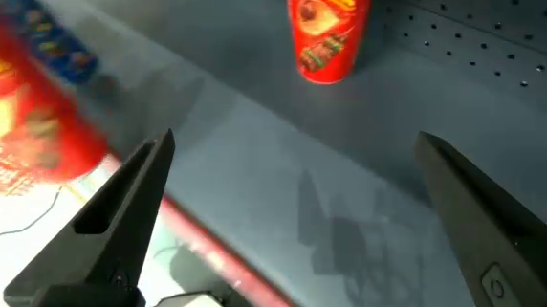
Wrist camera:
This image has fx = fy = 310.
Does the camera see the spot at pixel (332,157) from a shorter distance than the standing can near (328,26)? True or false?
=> False.
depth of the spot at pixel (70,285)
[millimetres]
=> About 62 millimetres.
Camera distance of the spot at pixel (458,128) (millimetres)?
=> About 325 millimetres.
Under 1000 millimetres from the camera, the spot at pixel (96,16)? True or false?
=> True.
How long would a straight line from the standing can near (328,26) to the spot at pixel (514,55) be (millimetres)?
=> About 179 millimetres.
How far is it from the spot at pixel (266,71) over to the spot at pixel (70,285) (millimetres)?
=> About 344 millimetres.
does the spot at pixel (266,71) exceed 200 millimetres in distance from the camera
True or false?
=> True.
